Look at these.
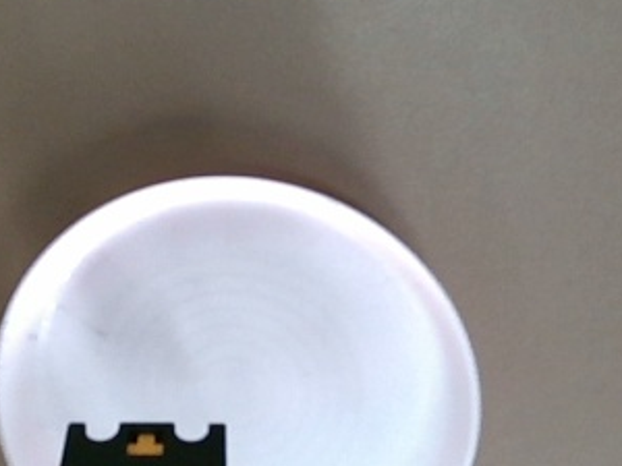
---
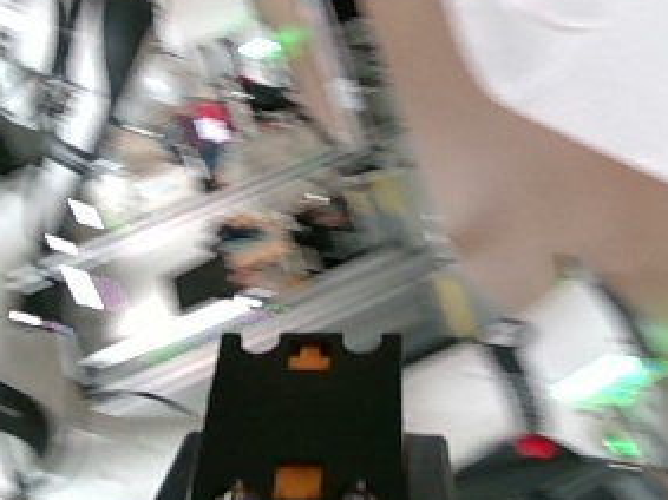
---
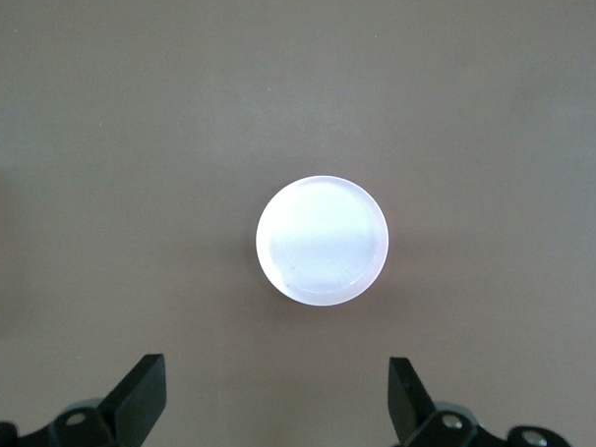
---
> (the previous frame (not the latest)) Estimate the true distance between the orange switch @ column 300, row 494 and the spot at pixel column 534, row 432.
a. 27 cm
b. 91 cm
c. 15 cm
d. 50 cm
b
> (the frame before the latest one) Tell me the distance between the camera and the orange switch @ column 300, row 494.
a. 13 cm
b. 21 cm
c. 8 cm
a
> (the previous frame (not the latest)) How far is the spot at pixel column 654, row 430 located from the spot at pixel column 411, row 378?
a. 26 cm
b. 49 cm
a
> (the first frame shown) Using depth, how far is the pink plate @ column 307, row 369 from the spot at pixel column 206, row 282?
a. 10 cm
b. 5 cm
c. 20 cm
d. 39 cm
b
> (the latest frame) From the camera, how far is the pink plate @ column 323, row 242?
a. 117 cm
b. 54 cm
b
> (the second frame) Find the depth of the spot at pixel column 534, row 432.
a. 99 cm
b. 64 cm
a
